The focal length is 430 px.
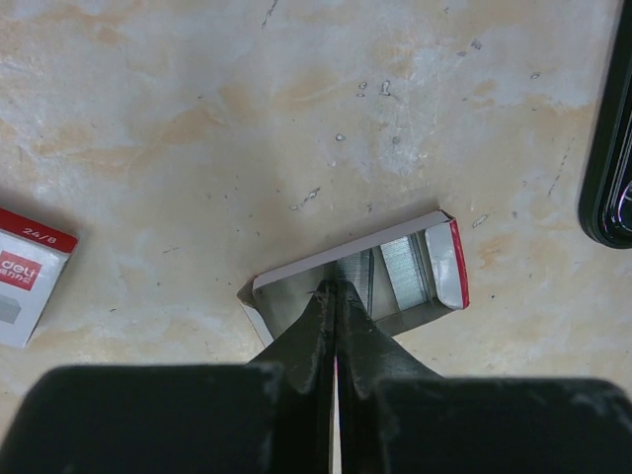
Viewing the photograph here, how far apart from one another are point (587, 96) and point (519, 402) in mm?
134

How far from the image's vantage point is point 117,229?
0.431ft

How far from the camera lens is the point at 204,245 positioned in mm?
138

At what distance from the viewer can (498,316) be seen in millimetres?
171

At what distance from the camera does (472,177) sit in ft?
0.456

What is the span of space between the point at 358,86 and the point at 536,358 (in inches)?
5.80

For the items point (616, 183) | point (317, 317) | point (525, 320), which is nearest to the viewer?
point (317, 317)

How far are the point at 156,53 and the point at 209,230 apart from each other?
5.2 centimetres

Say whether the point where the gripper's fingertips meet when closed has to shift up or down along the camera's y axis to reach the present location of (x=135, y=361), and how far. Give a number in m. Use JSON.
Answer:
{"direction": "down", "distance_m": 0.025}

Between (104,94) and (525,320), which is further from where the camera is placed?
(525,320)

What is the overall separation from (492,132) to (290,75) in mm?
65

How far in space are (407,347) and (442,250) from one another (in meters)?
0.050

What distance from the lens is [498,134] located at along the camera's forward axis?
13.3 centimetres

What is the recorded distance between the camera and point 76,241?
0.423 feet

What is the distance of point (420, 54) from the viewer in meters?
0.118

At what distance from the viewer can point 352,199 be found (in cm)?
13.7

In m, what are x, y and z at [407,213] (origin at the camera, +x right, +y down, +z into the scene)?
(0.031, -0.008, 0.142)

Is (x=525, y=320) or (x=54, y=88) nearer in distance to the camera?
(x=54, y=88)

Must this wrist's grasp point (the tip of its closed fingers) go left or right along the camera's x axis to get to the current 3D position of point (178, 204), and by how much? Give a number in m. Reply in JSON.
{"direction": "left", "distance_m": 0.049}

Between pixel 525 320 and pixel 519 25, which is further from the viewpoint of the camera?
pixel 525 320

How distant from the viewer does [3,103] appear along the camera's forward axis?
0.111 m

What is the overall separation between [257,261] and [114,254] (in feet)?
0.144

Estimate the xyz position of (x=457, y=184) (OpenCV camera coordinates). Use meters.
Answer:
(0.047, -0.017, 0.139)

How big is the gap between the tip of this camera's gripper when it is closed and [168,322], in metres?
0.059

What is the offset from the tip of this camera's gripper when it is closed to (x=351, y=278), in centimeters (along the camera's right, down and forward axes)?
(0.5, -0.5, -0.4)

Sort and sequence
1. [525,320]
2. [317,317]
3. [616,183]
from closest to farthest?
[317,317], [616,183], [525,320]

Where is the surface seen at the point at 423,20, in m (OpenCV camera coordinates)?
(0.029, -0.059, 0.114)
